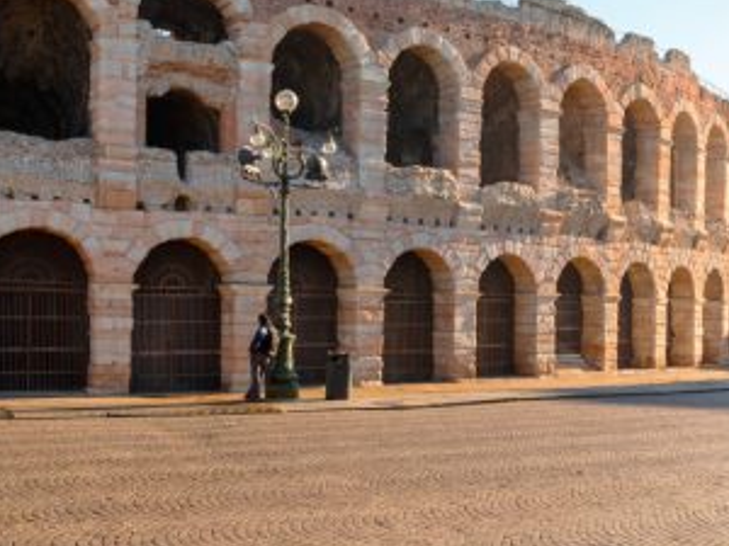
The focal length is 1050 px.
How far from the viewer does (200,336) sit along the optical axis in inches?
1070

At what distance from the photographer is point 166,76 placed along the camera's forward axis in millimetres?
26164

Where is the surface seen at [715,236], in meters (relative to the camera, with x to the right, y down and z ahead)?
(13.13, -1.35, 38.34)

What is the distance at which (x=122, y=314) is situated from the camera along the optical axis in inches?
1001

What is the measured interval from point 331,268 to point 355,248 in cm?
109

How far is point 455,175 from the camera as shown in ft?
97.3

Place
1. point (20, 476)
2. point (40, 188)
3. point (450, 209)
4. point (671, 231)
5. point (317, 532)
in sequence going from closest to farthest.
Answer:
1. point (317, 532)
2. point (20, 476)
3. point (40, 188)
4. point (450, 209)
5. point (671, 231)

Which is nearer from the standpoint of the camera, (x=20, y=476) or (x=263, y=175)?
(x=20, y=476)

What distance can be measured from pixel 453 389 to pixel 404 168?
638 cm

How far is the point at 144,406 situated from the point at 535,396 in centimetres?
858

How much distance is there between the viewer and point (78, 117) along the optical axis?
1164 inches

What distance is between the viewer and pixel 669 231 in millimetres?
35127

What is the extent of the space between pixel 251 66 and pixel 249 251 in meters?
4.63

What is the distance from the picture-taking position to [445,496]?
11483mm

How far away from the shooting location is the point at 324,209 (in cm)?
2750

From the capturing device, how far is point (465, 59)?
98.5 feet

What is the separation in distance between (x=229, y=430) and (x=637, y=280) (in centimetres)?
2104

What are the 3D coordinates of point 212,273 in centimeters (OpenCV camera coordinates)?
(-381, -2, 2736)

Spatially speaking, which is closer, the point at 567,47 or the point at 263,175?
the point at 263,175

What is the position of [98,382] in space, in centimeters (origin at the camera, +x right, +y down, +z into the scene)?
(-606, 249, 2517)

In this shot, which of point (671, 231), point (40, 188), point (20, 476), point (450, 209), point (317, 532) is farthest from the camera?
point (671, 231)

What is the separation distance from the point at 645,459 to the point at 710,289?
89.8 ft

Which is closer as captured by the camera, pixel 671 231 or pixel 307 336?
pixel 307 336
